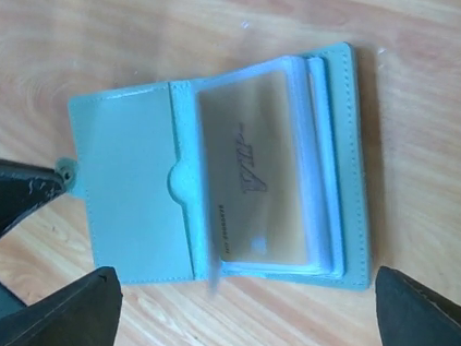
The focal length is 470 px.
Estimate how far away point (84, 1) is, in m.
0.28
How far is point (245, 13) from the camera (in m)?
0.22
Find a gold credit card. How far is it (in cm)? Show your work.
Position in the image: (256, 209)
Edge pixels: (241, 80), (261, 262)
Apparent span = √((261 - 241)² + (262 - 80)²) = 183 px
Real span ≈ 8.7 cm
Distance from the camera = focal length · real span / apparent span = 470 · 8.7 / 183 = 22.3 cm
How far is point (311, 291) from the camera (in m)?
0.23
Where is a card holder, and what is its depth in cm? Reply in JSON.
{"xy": [134, 123], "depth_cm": 24.5}
